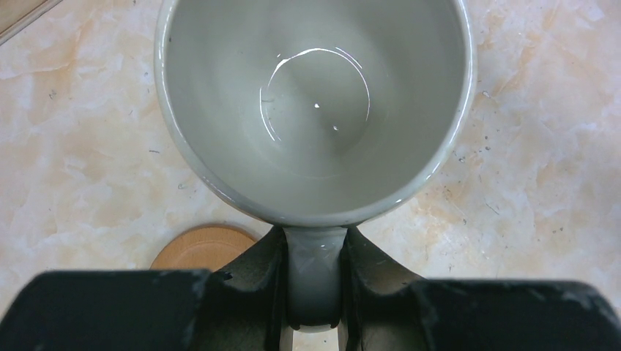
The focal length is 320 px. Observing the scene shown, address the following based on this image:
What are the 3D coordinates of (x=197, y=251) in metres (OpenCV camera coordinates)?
(-0.078, 0.050, 0.207)

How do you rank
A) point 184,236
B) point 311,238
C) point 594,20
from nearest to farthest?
1. point 311,238
2. point 184,236
3. point 594,20

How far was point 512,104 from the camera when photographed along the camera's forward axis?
22.6cm

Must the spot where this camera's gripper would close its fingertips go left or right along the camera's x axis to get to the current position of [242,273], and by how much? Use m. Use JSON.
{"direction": "left", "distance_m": 0.018}

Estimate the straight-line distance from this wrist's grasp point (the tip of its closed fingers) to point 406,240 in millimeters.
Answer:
95

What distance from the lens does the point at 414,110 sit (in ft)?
0.417

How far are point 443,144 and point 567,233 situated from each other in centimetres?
18.3

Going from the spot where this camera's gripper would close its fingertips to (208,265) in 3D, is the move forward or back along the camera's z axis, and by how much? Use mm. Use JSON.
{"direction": "forward", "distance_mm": 57}

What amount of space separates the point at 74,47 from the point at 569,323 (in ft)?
0.968

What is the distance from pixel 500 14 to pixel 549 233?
16.2 cm

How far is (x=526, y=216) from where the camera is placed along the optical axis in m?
0.219

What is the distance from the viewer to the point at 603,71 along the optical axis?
0.229m

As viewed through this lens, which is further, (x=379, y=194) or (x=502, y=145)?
(x=502, y=145)

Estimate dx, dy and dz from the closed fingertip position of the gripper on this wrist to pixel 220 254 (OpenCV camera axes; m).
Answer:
(-0.063, 0.033, 0.058)

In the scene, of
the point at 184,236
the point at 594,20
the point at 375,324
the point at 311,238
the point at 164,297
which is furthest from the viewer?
the point at 594,20

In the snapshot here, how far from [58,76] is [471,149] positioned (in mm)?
296

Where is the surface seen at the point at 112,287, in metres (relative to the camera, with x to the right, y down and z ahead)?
(-0.022, 0.012, 0.033)

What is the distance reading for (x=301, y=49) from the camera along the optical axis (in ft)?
0.478

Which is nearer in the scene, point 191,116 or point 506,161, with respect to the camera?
point 191,116

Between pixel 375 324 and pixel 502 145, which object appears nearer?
pixel 375 324

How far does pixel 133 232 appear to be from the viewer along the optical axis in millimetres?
213

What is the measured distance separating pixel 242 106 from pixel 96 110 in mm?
147

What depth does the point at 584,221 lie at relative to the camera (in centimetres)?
22.0

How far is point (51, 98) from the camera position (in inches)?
8.64

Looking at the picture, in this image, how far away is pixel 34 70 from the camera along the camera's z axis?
0.221 metres

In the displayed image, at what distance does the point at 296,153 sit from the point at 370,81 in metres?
0.048

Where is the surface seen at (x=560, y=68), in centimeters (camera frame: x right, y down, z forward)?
(17.9, -7.8, 22.9)
